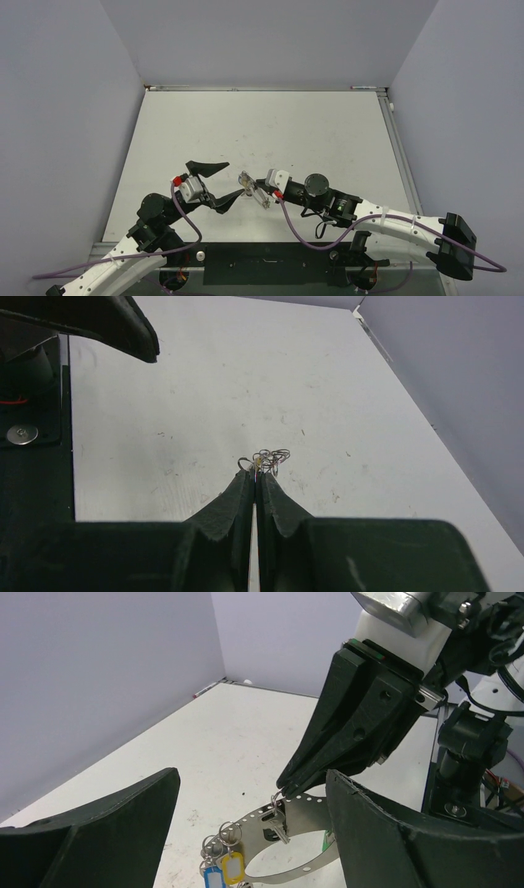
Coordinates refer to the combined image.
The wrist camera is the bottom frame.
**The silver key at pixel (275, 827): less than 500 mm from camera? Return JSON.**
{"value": true}

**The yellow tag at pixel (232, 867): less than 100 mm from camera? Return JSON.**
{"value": false}

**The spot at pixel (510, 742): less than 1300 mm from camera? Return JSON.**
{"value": true}

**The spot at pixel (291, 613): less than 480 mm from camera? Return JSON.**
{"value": false}

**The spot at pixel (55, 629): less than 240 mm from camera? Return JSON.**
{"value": false}

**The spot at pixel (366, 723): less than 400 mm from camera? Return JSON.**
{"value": true}

